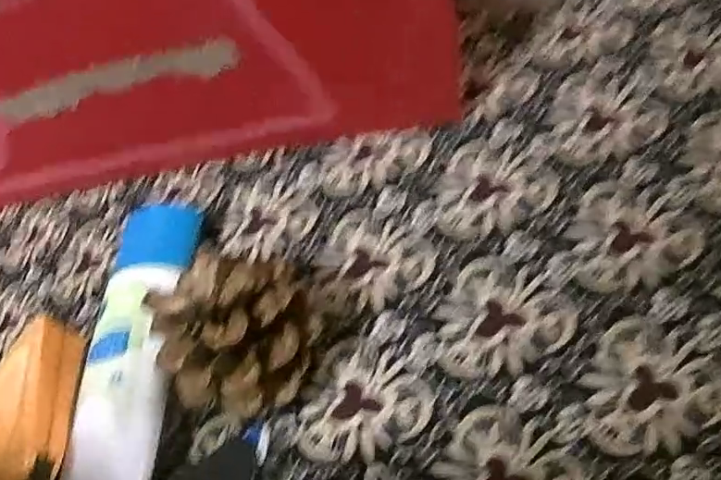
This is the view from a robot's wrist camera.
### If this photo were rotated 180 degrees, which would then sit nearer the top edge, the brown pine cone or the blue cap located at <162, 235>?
The brown pine cone.

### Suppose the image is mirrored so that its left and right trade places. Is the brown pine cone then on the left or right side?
Right.

